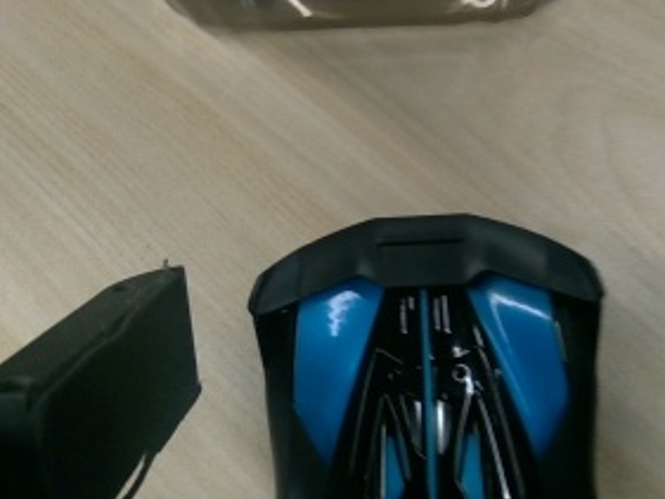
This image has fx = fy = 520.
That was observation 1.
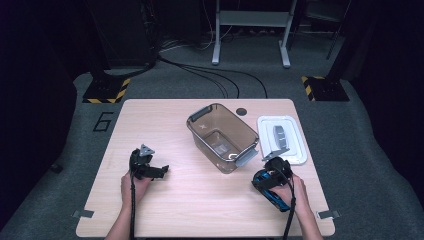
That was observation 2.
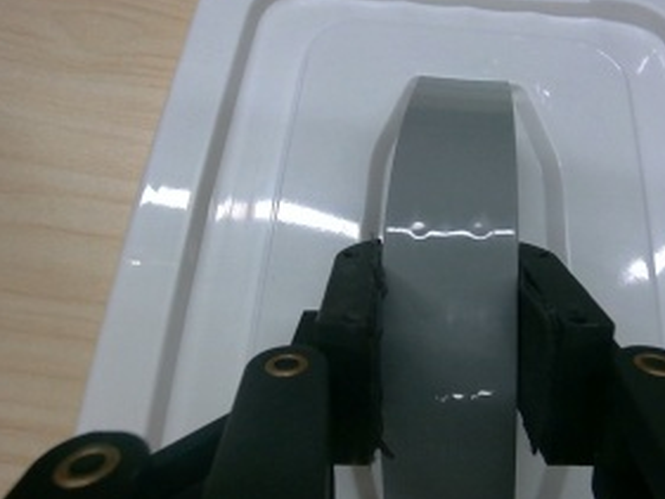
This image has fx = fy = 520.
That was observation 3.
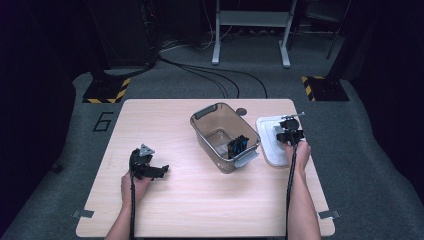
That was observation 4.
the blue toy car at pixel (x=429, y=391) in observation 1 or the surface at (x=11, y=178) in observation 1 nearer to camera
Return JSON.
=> {"result": "blue toy car at pixel (x=429, y=391) in observation 1"}
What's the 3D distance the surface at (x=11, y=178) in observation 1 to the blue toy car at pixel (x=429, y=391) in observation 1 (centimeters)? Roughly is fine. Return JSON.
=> {"result_cm": 14}
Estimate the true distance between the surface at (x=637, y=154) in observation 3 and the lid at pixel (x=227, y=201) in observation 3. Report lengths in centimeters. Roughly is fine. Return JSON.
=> {"result_cm": 13}
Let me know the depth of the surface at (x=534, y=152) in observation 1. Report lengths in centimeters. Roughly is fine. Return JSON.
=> {"result_cm": 14}
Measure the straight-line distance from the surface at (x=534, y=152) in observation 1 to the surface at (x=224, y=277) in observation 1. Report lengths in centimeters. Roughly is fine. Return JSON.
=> {"result_cm": 9}
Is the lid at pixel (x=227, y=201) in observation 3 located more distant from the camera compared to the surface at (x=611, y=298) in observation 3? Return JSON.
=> {"result": true}
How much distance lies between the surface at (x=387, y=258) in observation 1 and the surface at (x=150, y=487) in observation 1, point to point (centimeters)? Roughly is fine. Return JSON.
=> {"result_cm": 9}
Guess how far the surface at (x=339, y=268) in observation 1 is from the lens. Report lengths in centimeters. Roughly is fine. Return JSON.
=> {"result_cm": 10}
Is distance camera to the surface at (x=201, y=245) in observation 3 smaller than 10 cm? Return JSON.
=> {"result": false}
